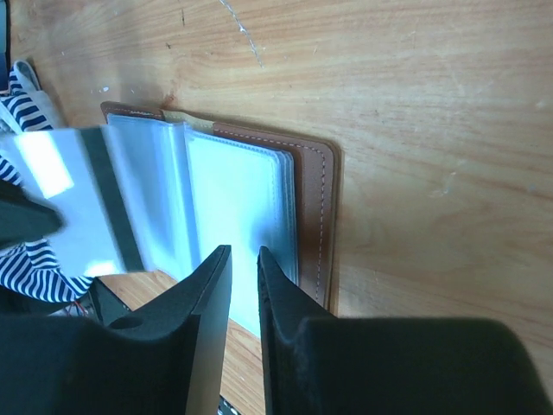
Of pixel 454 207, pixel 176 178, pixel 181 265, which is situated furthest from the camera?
pixel 181 265

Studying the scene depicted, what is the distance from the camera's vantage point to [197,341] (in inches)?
2.72

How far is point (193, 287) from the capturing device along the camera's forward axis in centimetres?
9.6

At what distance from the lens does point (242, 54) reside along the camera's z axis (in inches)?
5.36

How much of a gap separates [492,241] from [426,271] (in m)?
0.022

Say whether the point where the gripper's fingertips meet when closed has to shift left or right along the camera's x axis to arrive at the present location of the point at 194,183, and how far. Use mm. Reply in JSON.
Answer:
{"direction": "left", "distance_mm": 26}

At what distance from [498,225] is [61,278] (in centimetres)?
45.9

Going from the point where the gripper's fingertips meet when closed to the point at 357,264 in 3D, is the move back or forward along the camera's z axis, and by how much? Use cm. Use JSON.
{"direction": "back", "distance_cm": 1.8}

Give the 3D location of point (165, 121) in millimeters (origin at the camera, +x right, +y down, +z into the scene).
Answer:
(-58, -45, 190)

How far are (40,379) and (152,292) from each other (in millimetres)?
288

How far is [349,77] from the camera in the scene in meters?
0.109

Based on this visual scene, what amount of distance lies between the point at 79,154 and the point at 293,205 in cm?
11.6

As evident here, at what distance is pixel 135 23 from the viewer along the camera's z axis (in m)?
0.181

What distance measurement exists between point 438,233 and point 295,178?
5.1 centimetres

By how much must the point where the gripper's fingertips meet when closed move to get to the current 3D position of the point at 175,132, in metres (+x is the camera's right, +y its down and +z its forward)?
(-0.034, -0.054, 0.024)

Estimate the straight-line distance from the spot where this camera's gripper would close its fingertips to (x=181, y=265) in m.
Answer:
0.076

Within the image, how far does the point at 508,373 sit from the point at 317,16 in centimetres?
10.5

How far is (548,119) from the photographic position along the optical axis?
0.080 meters

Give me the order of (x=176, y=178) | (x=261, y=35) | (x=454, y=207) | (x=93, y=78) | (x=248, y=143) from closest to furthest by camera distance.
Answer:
(x=454, y=207)
(x=261, y=35)
(x=248, y=143)
(x=176, y=178)
(x=93, y=78)

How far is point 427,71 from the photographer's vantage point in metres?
0.093

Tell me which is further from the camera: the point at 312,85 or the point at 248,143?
the point at 248,143

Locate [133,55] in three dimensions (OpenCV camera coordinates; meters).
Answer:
(-0.076, -0.081, 0.193)

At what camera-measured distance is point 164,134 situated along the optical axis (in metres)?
0.178

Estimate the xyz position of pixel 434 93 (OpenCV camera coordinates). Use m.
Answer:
(0.039, -0.028, 0.094)

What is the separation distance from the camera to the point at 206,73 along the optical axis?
15.4 centimetres

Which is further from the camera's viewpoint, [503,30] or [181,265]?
[181,265]

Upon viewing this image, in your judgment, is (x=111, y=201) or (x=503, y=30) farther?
(x=111, y=201)
